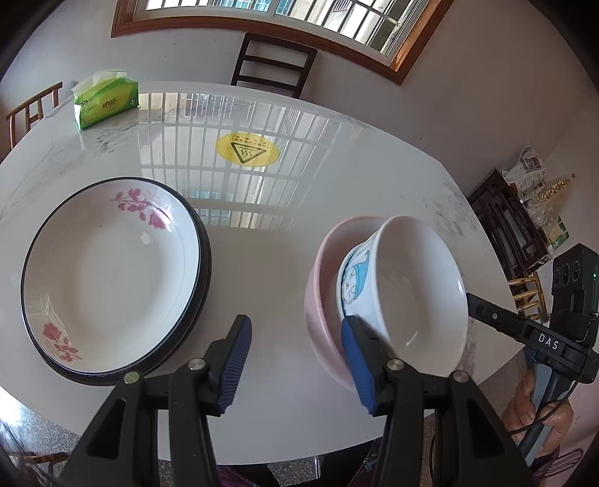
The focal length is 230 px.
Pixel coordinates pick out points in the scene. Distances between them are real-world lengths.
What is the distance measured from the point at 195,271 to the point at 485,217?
7.961ft

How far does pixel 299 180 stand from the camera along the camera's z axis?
0.310 meters

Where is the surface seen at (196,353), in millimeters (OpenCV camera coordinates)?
(-77, 74, 156)

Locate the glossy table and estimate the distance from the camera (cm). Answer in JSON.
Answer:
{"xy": [261, 239], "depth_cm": 23.5}

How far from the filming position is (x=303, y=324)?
0.656ft

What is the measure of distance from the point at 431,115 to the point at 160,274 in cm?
162.2

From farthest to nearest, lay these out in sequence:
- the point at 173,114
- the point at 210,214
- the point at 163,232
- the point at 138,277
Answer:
the point at 173,114, the point at 210,214, the point at 163,232, the point at 138,277

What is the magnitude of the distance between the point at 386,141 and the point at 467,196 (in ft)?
6.324

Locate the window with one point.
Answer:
[284, 14]

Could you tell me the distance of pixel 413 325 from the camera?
0.548 feet

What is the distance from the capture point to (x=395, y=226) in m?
0.148

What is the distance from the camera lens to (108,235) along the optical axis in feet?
0.522

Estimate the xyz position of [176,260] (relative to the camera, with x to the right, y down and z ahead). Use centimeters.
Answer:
(-9.5, 0.1, 16.7)

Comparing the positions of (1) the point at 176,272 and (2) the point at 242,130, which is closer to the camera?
(1) the point at 176,272

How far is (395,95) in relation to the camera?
96.6 centimetres

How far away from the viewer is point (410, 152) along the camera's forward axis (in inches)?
23.33

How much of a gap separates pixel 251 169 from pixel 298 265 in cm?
15.2

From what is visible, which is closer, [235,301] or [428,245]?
[428,245]

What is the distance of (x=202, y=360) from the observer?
7.7 centimetres
